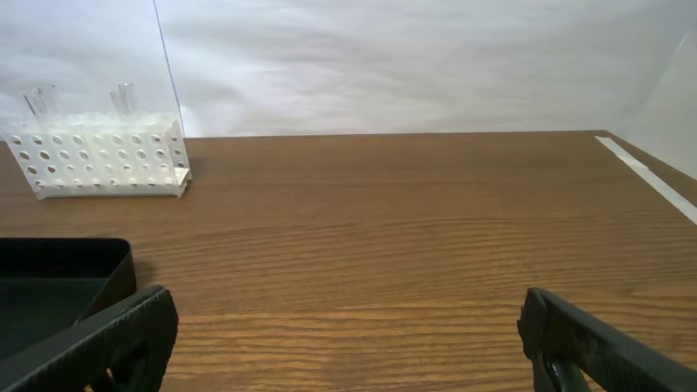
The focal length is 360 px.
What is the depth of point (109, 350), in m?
0.074
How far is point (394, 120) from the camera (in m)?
0.625
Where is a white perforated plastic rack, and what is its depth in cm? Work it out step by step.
Pixel: (88, 154)
Endpoints: (96, 114), (97, 195)
Size in the image = √((97 − 96)² + (195 − 114)²) = 81 px
Physical size ≈ 10.2 cm
Distance from the camera = focal length × physical size ÷ size in the image = 360 × 10.2 ÷ 81 = 45.3 cm
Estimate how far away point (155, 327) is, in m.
0.090
